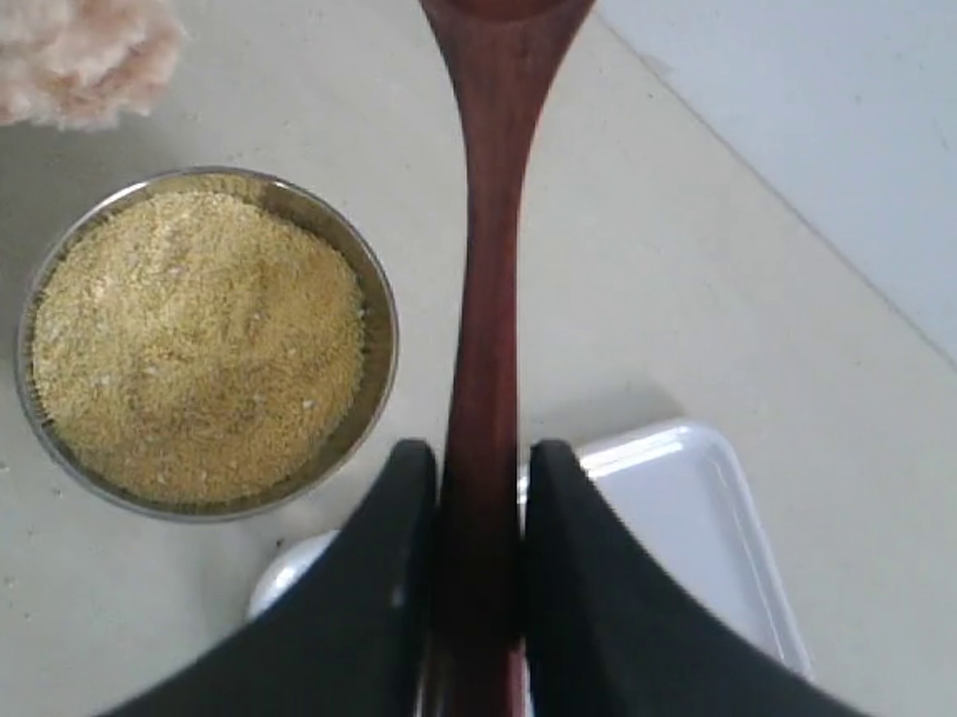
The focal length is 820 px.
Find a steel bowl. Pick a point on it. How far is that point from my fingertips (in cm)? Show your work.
Where the fingertips would meet: at (483, 501), depth ≈ 12.0 cm
Steel bowl: at (280, 199), depth ≈ 34.0 cm
Ahead = object depth - fingertip depth = 34.0 - 12.0 = 22.0 cm
Right of the fingertips ≈ -8.5 cm
Down from the fingertips ≈ -6.7 cm
Distance = sqrt(ahead^2 + right^2 + down^2) = sqrt(22.0^2 + (-8.5)^2 + (-6.7)^2) = 24.5 cm
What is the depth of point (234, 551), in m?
0.350
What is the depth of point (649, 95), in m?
0.502
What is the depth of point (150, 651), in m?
0.331
